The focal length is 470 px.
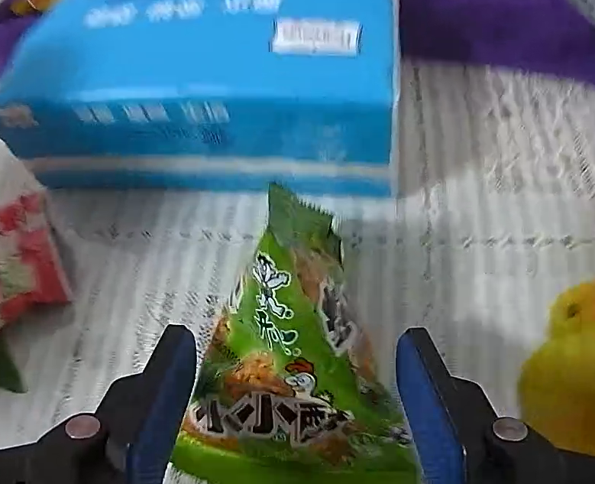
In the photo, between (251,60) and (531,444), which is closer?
(531,444)

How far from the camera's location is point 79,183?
0.606 feet

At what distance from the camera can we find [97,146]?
158 millimetres

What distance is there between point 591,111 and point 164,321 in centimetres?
19.9

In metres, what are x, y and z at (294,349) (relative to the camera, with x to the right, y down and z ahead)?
(-0.001, 0.024, 0.105)

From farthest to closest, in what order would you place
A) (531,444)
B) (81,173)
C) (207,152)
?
(81,173)
(207,152)
(531,444)

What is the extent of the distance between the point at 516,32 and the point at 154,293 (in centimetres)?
18.6

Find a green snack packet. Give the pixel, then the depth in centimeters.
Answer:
[299,385], 10.4 centimeters

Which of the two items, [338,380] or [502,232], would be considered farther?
[502,232]

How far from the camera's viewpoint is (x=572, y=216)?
154mm

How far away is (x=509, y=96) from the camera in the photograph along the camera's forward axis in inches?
7.34

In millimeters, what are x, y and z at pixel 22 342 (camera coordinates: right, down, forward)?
(-105, 40, 156)

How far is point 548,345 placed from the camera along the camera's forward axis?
134 mm

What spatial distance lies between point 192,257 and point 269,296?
67mm

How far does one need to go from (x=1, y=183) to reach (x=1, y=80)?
0.225ft

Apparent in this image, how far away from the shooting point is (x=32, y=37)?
0.16 m

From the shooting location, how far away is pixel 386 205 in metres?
0.17

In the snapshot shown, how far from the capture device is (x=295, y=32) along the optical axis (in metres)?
0.13
